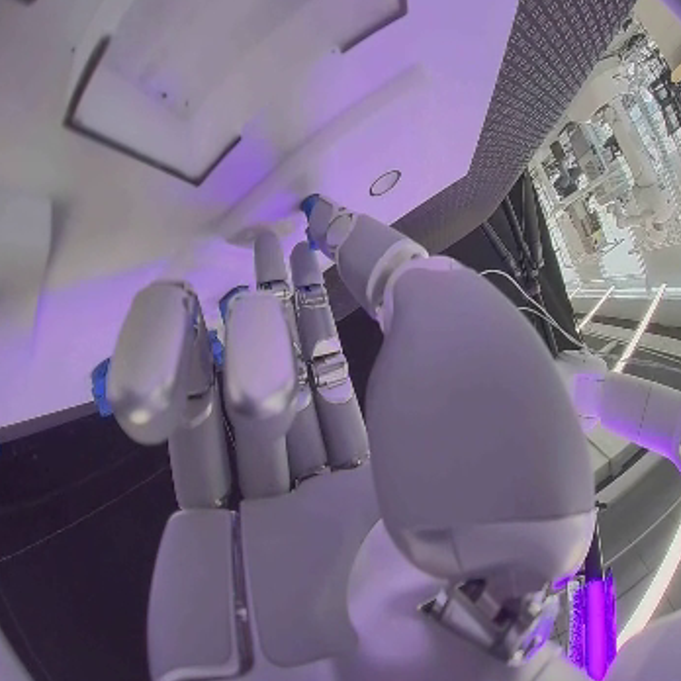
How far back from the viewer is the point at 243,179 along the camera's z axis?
3.62 inches

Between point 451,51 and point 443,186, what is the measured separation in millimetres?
154

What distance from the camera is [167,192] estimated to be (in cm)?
7.7

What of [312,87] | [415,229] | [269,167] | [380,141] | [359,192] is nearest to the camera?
[312,87]

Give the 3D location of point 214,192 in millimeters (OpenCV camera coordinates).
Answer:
(-50, -44, 91)

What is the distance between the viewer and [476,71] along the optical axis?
91mm

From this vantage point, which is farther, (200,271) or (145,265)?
(200,271)

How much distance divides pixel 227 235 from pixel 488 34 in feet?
0.47

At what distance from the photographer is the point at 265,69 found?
47 millimetres

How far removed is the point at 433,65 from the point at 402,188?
9.7cm

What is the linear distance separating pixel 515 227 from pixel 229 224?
761mm

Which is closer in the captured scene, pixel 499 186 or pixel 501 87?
pixel 501 87

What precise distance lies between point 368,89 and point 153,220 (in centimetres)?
9.1

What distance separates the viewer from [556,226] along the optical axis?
267.6 cm

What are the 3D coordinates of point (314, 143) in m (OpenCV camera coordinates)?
(-0.012, -0.062, 0.094)

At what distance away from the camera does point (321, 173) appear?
0.373 ft

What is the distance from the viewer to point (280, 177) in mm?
102

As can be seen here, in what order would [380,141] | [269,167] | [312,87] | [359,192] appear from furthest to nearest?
[359,192], [380,141], [269,167], [312,87]

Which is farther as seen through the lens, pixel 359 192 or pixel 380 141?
pixel 359 192

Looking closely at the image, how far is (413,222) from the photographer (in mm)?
275

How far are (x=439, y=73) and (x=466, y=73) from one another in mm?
21

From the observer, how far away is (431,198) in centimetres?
23.7

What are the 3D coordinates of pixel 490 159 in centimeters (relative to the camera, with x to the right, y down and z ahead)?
(14.9, -14.6, 21.3)
